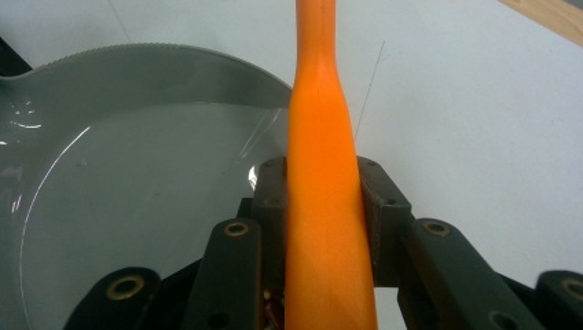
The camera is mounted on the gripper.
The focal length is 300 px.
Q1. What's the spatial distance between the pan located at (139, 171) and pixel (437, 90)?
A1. 19.4 centimeters

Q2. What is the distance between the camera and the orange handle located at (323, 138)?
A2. 10.0 centimeters

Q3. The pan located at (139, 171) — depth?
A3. 16.4 centimeters

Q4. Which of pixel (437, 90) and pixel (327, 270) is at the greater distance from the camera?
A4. pixel (437, 90)

